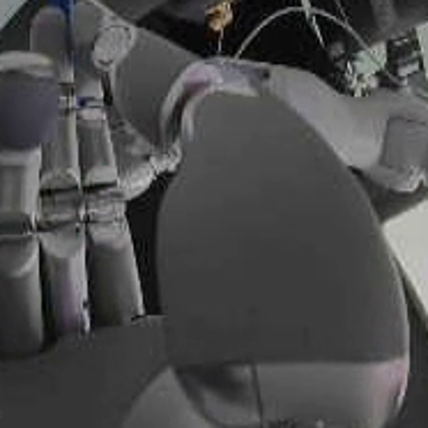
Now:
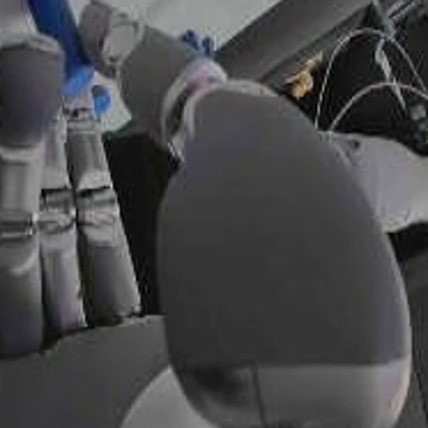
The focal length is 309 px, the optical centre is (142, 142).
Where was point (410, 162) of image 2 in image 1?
[330, 100]
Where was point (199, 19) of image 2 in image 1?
out of view
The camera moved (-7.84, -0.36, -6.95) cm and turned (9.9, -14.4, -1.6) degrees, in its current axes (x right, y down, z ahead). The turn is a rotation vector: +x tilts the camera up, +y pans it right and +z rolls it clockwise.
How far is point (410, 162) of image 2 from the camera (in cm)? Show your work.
In image 1: (330, 100)
Lens distortion: too large to triangulate
Depth by eye ≈ 33.1 cm
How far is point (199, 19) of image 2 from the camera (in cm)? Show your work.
In image 1: out of view, so can't triangulate
Depth by eye ≈ 24.4 cm
